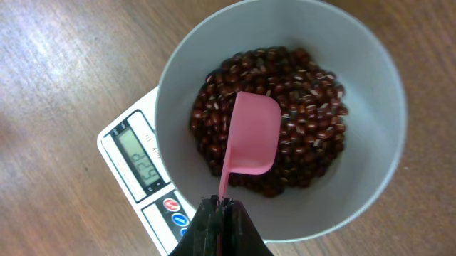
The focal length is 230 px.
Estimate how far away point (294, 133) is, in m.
0.144
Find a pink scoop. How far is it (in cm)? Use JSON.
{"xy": [255, 117], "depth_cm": 11.3}
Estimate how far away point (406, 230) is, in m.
0.181
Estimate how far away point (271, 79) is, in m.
0.144
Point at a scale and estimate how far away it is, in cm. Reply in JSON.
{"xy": [125, 141], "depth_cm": 20.3}
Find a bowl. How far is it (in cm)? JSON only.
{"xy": [296, 216], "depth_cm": 12.6}
